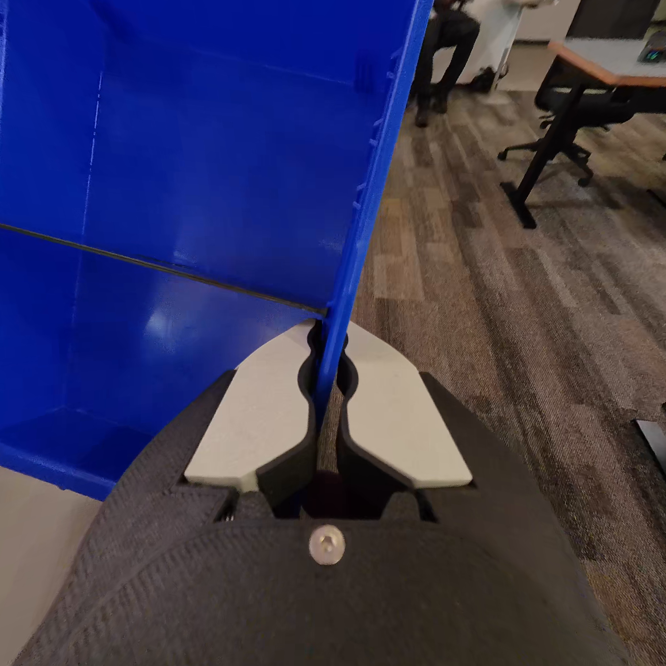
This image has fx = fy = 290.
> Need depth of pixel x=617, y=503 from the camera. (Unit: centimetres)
94.3 cm
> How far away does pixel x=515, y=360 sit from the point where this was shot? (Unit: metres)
1.273 m
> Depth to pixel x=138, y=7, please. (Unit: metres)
0.170 m
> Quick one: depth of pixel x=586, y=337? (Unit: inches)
53.5 in
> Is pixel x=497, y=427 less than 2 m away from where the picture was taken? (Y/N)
Y
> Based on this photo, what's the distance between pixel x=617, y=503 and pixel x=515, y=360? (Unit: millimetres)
553 mm
